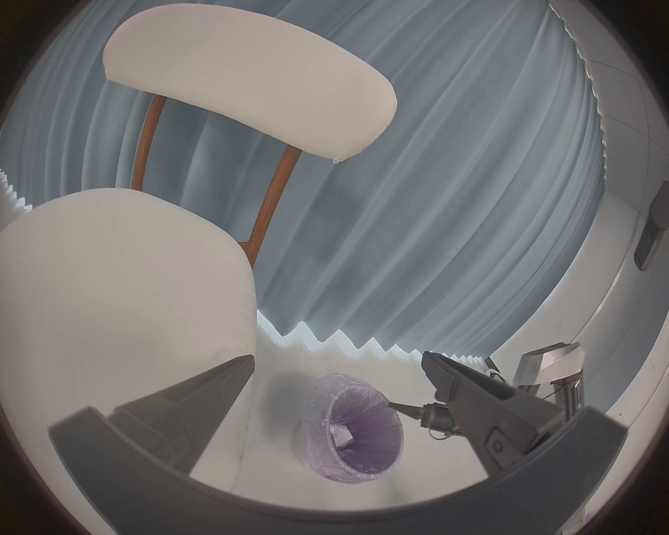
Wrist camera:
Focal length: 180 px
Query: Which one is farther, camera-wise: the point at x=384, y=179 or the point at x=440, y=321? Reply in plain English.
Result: Comparing how far the point at x=384, y=179 and the point at x=440, y=321 are from the camera, the farther is the point at x=440, y=321.
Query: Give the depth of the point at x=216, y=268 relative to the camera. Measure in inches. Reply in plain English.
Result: The point at x=216, y=268 appears at a camera distance of 8.0 in.
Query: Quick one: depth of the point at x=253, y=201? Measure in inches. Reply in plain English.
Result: The distance from the camera to the point at x=253, y=201 is 17.7 in.
